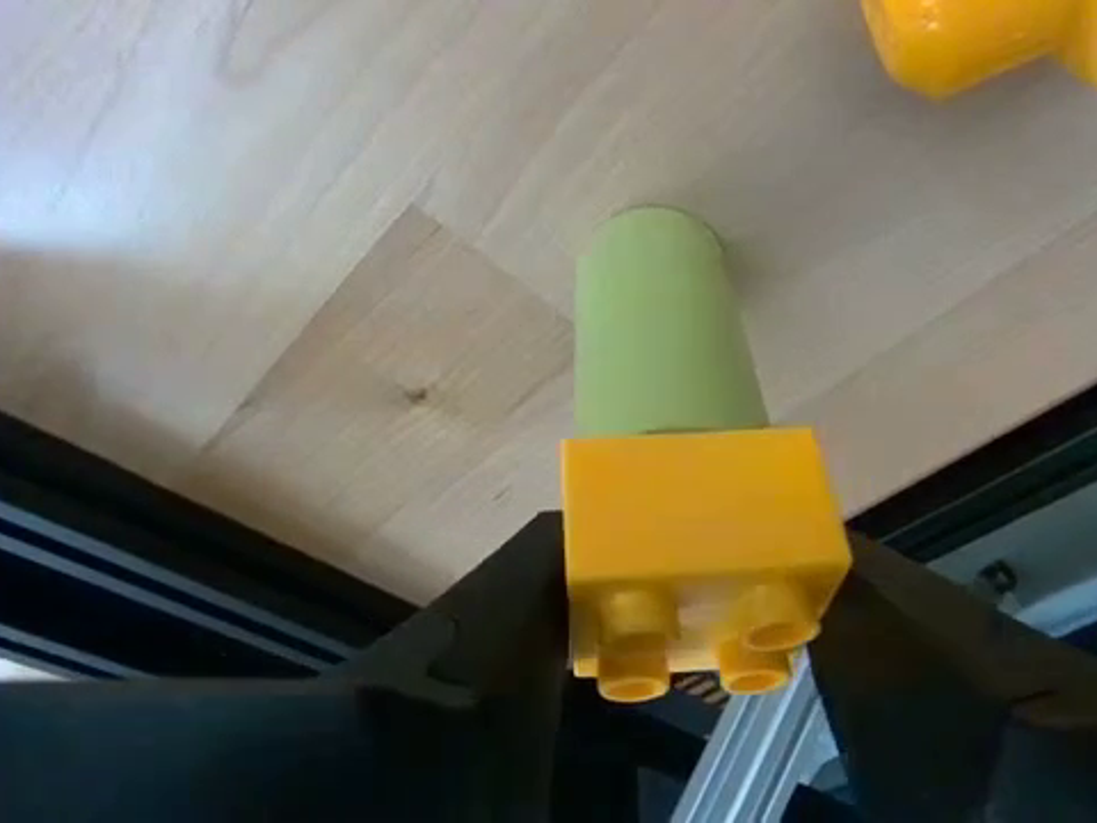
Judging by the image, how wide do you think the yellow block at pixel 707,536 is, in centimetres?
Approximately 3.1 cm.
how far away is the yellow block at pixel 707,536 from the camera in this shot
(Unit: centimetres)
It's 8.3 cm away.
